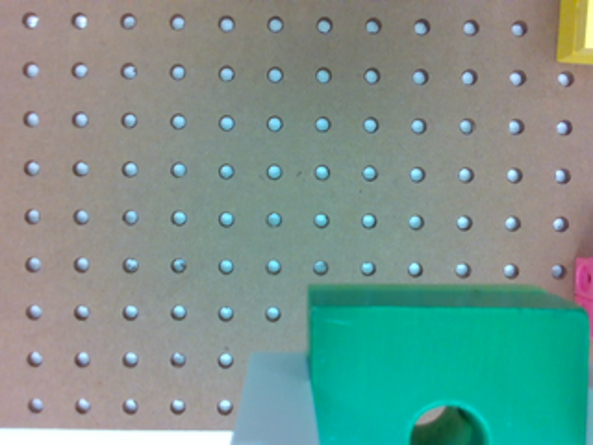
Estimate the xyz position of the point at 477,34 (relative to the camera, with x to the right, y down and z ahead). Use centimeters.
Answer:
(9.3, -9.7, 29.8)

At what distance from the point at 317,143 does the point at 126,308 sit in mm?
134

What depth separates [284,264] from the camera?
30.4 centimetres

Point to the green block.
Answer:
[445, 362]

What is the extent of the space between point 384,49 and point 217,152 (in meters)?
0.103

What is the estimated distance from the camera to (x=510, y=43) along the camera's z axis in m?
0.299

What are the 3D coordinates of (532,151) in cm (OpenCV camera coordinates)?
(12.4, -3.7, 30.2)

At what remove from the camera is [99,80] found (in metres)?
0.298

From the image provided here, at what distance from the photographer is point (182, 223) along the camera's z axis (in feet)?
0.996

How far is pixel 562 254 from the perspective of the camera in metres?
0.305

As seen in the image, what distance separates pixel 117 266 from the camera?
303mm

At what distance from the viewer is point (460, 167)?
302 millimetres

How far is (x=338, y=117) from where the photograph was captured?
0.982 feet

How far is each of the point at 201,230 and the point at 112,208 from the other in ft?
0.157
